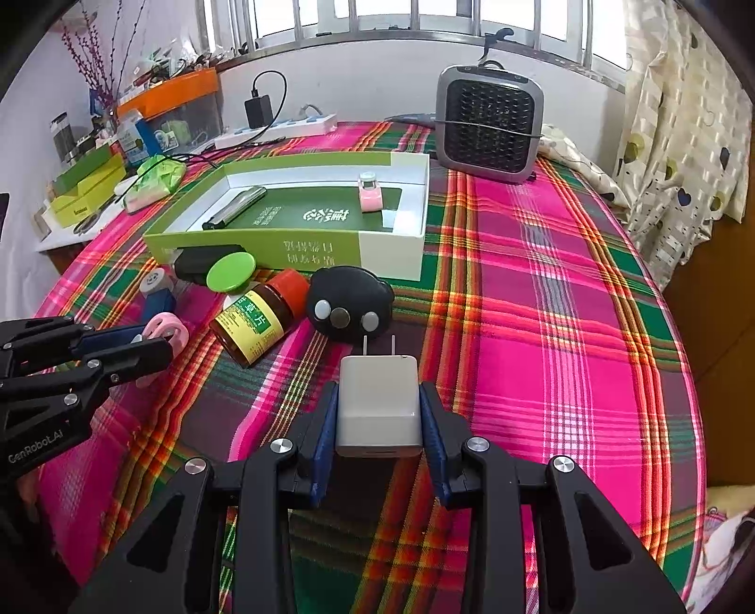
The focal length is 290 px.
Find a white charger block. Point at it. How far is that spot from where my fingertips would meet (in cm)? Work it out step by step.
Where the fingertips would meet: at (377, 397), depth ≈ 12.9 cm
White charger block: at (378, 388), depth ≈ 11.1 cm
Forward = object depth − fingertip depth = 11.1 − 12.9 = -1.8 cm
Right of the fingertips ≈ 0.0 cm
Down from the fingertips ≈ -0.9 cm
Distance = √(forward² + right² + down²) = √((-1.8)² + 0.0² + (-0.9)²) = 2.0 cm
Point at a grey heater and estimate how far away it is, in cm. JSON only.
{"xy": [489, 111], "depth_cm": 22.7}
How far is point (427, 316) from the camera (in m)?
0.165
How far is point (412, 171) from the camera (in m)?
0.261
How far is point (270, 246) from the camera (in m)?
0.179
